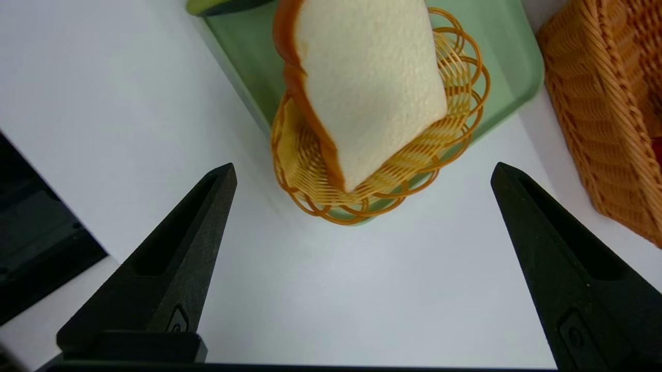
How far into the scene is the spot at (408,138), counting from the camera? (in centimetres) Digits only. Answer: 25.3
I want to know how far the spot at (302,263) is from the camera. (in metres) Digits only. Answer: 0.277
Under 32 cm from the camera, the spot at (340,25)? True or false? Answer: true
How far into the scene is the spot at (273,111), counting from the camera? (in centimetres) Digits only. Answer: 26.0
